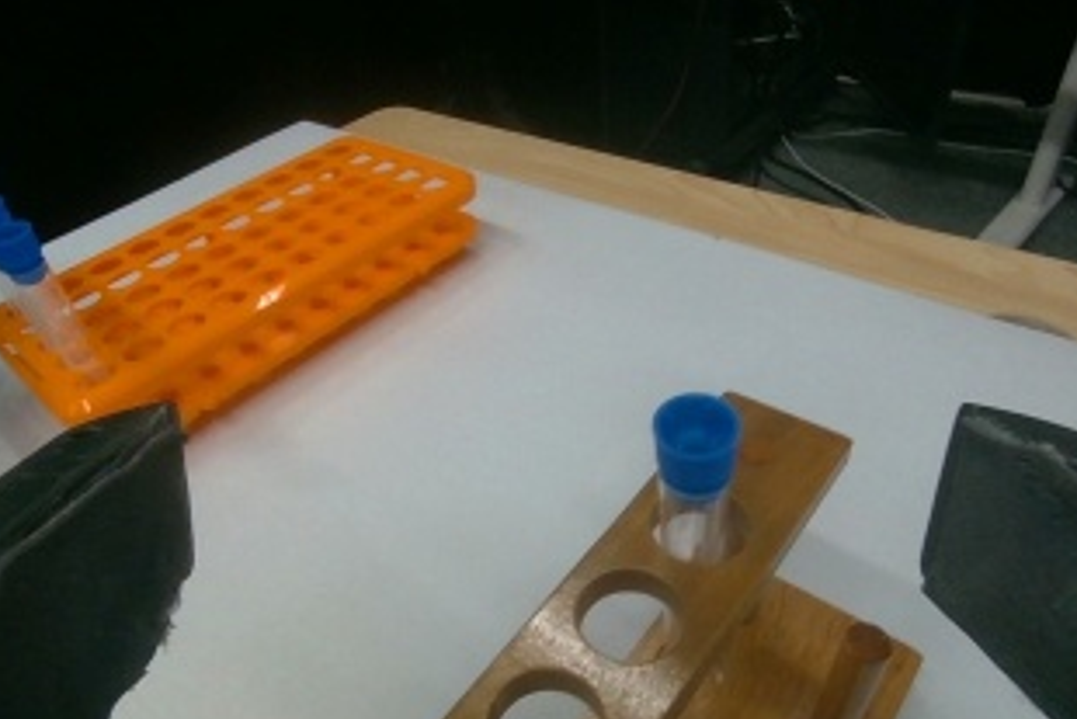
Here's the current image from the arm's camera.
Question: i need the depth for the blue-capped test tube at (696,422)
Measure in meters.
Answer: ~0.15 m

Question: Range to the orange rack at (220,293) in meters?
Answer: ~0.36 m

